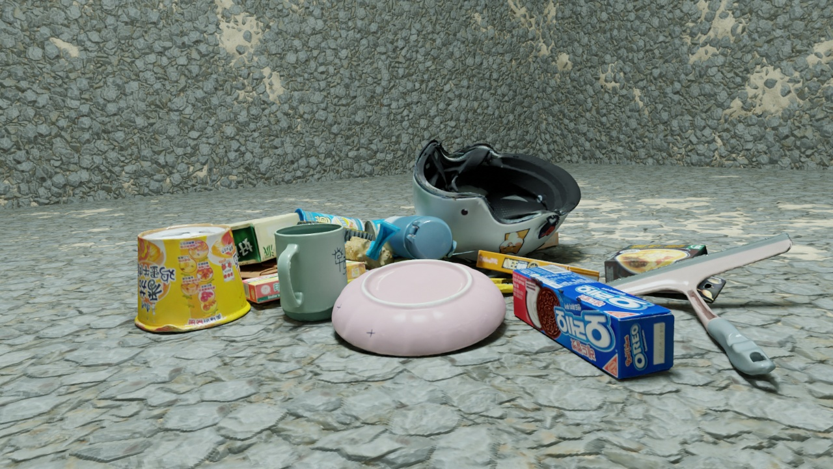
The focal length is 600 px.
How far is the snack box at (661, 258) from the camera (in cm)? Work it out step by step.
Opposite edges: (604, 266), (726, 281)
Real span ~ 15.9 cm
Span in pixels = sqrt((726 - 604)**2 + (281 - 266)**2) = 123 px
Distance = focal length * real span / span in pixels = 600 * 15.9 / 123 = 77.6 cm
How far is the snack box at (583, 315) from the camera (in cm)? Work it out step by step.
Opposite edges: (513, 292), (672, 356)
Real span ~ 17.1 cm
Span in pixels = sqrt((672 - 513)**2 + (356 - 292)**2) = 171 px
Distance = focal length * real span / span in pixels = 600 * 17.1 / 171 = 60.0 cm
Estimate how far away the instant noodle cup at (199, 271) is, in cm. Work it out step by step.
Opposite edges: (137, 305), (250, 305)
Real span ~ 14.0 cm
Span in pixels = 250 - 137 = 113 px
Distance = focal length * real span / span in pixels = 600 * 14.0 / 113 = 74.3 cm
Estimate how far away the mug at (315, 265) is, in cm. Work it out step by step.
Opposite edges: (311, 223), (311, 321)
Real span ~ 11.6 cm
Span in pixels = 321 - 223 = 98 px
Distance = focal length * real span / span in pixels = 600 * 11.6 / 98 = 71.0 cm
